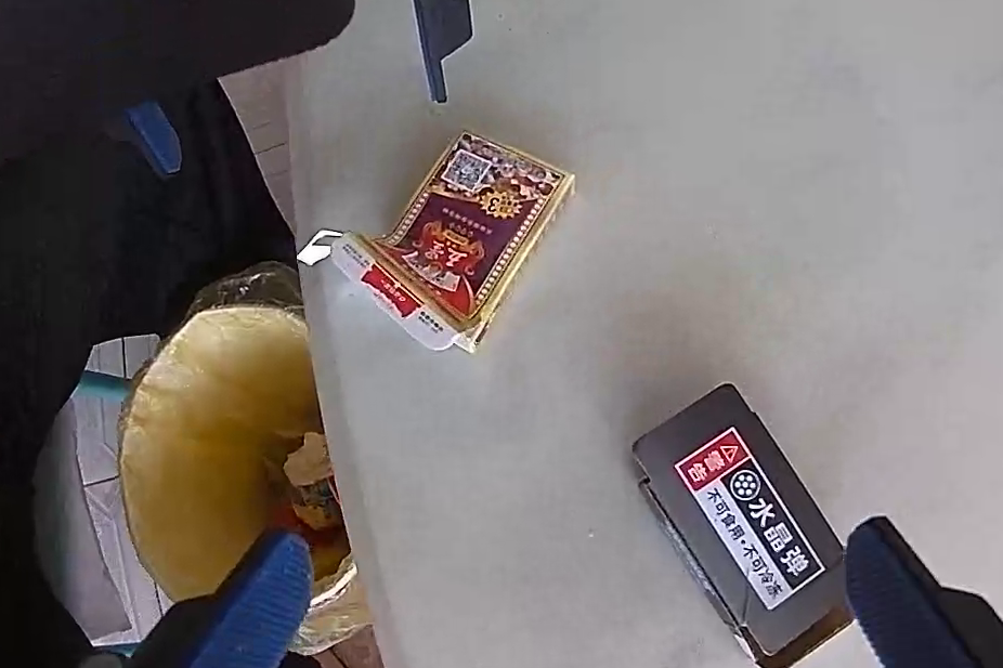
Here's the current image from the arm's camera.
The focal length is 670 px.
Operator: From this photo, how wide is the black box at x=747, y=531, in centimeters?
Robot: 5 centimeters
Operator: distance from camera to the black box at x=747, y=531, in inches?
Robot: 9 inches
